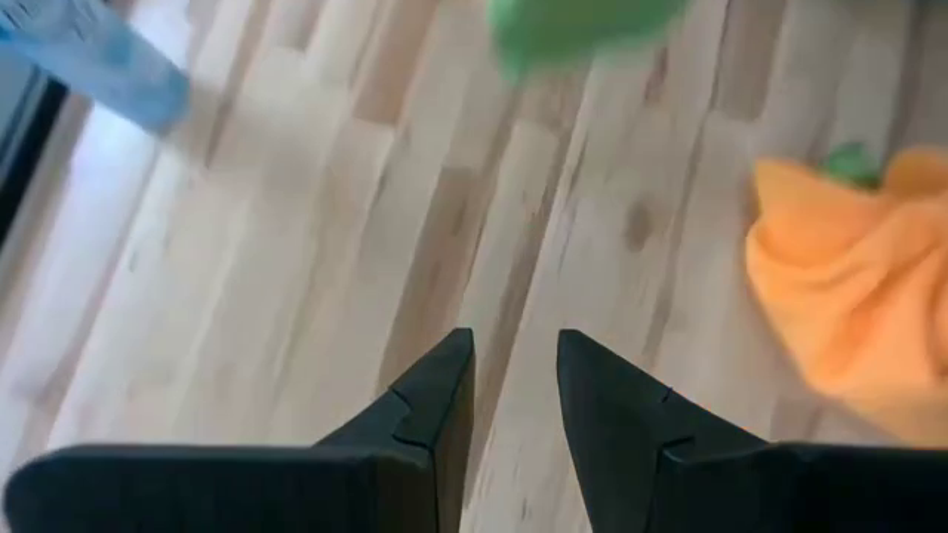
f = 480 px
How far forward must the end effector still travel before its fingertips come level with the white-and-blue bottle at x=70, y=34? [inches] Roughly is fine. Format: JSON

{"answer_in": 9}

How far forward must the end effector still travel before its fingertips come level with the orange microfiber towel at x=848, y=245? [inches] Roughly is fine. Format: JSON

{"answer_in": 7}

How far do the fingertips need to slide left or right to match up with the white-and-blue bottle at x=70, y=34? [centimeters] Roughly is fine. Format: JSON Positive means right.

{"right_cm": -25}

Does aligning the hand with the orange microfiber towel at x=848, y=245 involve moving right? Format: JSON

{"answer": true}

